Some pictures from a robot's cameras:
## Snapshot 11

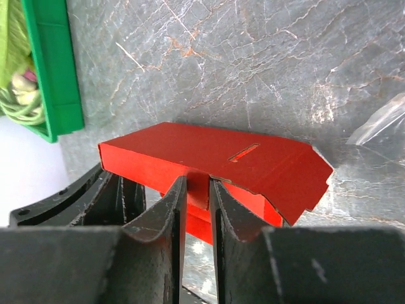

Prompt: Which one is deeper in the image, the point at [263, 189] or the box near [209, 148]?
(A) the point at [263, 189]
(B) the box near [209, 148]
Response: (B)

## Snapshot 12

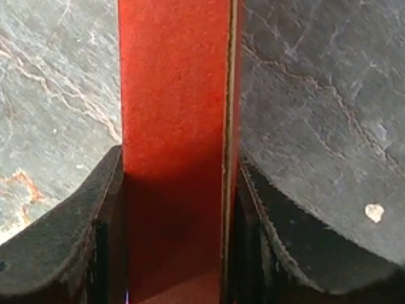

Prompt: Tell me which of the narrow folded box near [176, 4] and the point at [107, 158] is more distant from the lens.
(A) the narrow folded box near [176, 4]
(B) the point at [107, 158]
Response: (B)

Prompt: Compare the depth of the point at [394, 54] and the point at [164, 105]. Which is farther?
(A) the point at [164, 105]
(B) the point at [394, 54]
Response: (B)

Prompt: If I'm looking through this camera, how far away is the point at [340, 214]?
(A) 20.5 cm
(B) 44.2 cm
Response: (A)

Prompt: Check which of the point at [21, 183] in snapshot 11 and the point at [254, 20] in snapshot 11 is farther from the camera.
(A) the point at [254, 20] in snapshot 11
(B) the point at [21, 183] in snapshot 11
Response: (B)

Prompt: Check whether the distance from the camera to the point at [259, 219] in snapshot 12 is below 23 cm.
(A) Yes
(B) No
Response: (A)

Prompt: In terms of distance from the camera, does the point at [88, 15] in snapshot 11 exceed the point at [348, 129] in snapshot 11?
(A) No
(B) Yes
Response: (B)

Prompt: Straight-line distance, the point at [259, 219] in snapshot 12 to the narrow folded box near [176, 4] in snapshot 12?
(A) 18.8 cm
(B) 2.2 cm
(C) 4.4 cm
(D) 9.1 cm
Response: (C)

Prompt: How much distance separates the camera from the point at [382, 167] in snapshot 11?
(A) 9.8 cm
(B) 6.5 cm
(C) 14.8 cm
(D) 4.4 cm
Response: (C)

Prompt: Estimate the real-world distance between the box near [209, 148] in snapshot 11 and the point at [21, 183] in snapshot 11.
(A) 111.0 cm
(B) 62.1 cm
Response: (B)

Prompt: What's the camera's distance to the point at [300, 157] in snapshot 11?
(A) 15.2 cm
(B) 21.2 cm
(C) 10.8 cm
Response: (A)

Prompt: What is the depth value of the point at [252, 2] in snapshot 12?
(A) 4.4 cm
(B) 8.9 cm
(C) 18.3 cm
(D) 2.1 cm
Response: (C)

